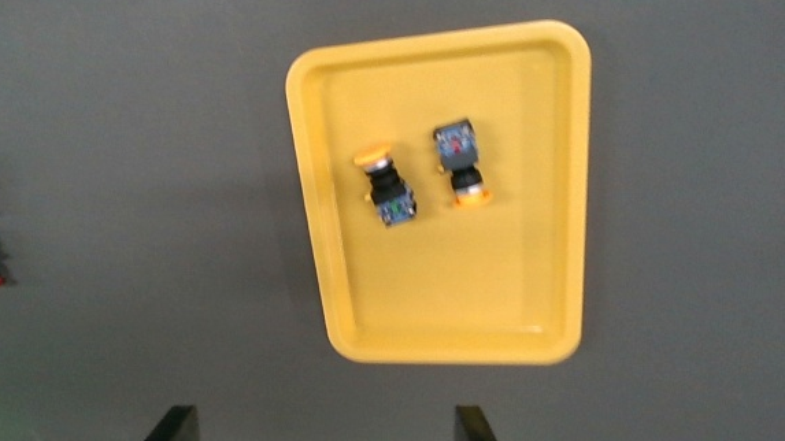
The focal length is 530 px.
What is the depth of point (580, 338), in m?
0.537
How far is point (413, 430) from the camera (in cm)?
66.1
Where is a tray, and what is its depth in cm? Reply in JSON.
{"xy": [463, 285], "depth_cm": 56.6}
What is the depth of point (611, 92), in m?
0.466
